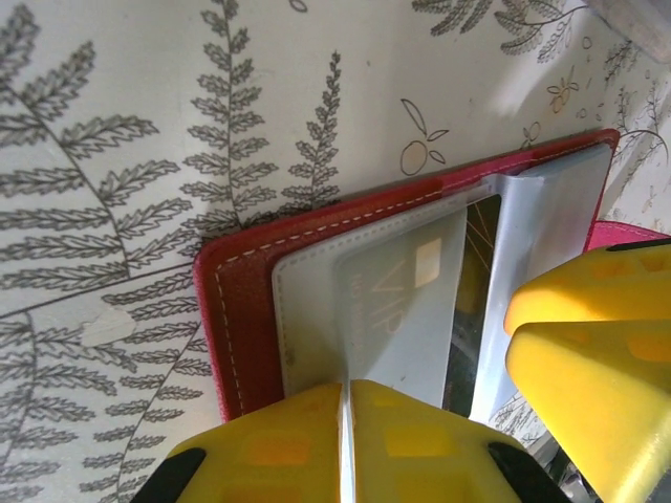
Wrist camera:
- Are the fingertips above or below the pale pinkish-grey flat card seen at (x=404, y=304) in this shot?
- below
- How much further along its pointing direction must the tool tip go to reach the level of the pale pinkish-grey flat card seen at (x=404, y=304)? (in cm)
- 1.4 centimetres
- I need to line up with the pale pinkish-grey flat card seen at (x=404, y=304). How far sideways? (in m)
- 0.014 metres to the right
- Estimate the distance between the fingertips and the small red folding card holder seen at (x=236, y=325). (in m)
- 0.037 metres
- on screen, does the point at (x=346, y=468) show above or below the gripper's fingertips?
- below
